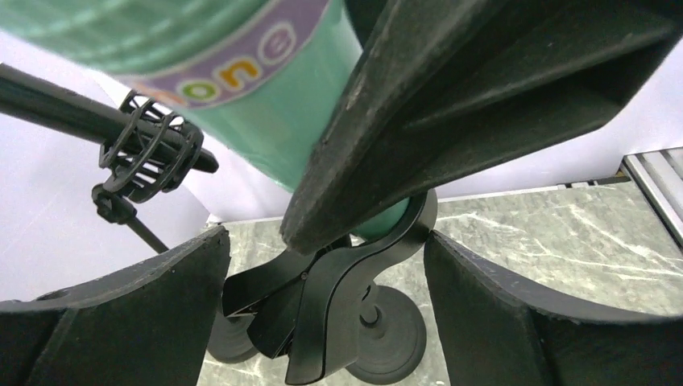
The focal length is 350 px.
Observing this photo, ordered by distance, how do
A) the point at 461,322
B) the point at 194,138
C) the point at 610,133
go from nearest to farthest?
1. the point at 461,322
2. the point at 194,138
3. the point at 610,133

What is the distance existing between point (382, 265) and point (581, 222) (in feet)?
1.457

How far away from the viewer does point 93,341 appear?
2.64 inches

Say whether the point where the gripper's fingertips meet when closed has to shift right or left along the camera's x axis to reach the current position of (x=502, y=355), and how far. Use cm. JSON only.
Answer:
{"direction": "right", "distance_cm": 4.3}

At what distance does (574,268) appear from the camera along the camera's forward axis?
41.7 centimetres

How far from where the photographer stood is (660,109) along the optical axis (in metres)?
0.443

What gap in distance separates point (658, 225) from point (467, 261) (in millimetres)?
476

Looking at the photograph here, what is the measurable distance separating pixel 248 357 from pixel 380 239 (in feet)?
1.339

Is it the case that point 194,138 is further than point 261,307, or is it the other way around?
point 194,138

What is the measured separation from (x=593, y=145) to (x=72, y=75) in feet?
2.385

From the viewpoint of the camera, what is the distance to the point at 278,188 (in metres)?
0.622

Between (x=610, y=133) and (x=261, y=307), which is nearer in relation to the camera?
(x=261, y=307)

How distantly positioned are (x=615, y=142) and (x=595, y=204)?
10.0 cm

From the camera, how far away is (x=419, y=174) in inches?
3.09

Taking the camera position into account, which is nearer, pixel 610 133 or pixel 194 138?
pixel 194 138

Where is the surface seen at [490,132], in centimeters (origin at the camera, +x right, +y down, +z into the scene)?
(3.3, -1.4, 7.6)

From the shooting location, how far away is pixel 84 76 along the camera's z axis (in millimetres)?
475

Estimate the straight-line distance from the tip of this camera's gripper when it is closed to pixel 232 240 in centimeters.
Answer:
50.9

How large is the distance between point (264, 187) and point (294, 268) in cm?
50.1

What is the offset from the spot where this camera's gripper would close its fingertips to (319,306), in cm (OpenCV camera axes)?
(-0.2, 2.3, -2.3)

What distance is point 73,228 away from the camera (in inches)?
17.49

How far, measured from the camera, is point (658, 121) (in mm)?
456

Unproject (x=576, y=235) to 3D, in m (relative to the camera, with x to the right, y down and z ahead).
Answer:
(0.305, 0.052, 0.445)

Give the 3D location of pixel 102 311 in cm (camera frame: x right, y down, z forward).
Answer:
(-4.8, 2.4, 7.0)

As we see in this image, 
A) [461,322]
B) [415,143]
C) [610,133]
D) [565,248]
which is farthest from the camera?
[610,133]

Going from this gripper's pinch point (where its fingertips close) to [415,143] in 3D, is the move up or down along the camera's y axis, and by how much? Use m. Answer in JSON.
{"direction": "up", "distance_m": 0.027}

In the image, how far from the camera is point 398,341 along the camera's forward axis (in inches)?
15.82
